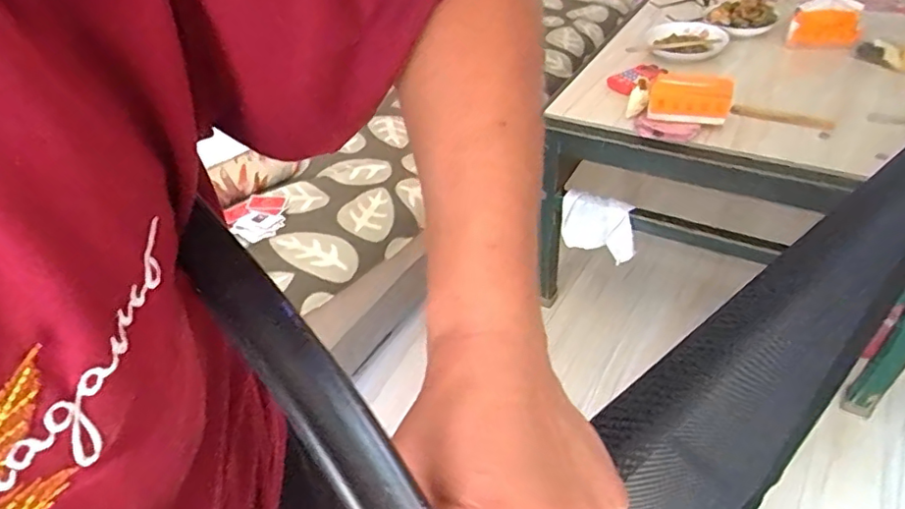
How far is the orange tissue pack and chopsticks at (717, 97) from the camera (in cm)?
110.5
